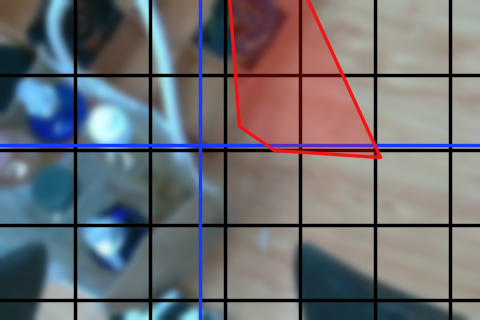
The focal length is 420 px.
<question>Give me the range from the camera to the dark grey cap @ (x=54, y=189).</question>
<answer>About 31.6 centimeters</answer>
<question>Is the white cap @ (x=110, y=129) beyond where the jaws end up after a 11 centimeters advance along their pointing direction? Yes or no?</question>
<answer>Yes</answer>
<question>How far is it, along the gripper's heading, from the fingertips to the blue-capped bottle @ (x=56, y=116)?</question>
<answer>About 20.9 centimeters</answer>
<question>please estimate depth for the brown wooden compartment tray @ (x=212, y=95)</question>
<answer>About 50.1 centimeters</answer>
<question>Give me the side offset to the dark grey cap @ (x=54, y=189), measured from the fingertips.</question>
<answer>9.4 centimeters left</answer>
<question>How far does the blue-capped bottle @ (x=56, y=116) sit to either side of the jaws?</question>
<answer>10.8 centimeters left</answer>
